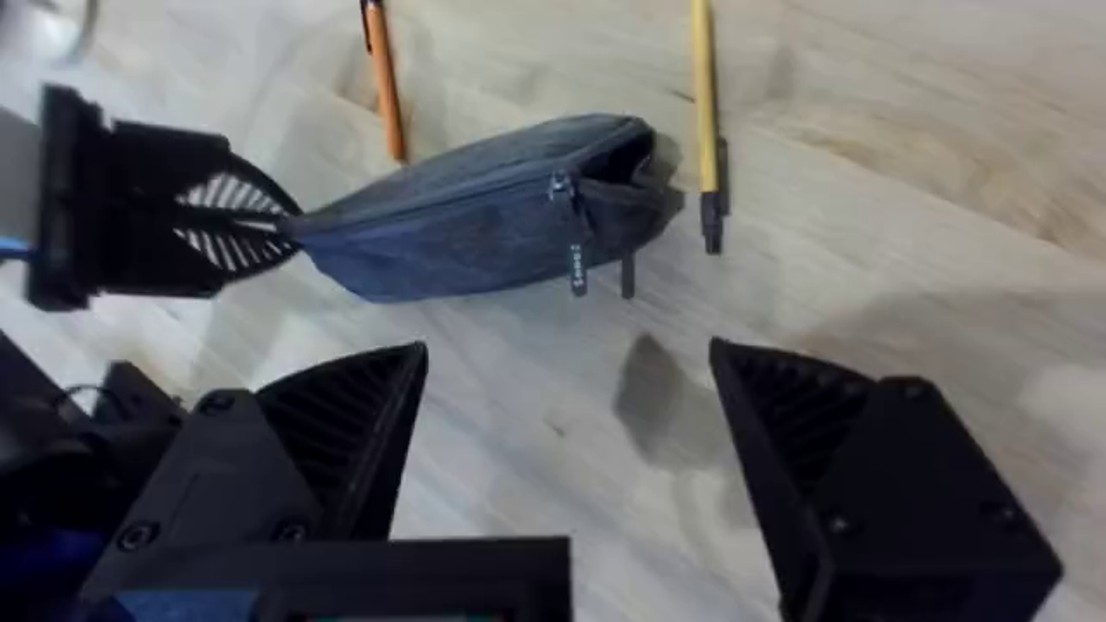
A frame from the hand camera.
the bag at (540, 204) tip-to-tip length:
20.8 centimetres
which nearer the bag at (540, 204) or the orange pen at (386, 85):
The bag
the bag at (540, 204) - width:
8.4 centimetres
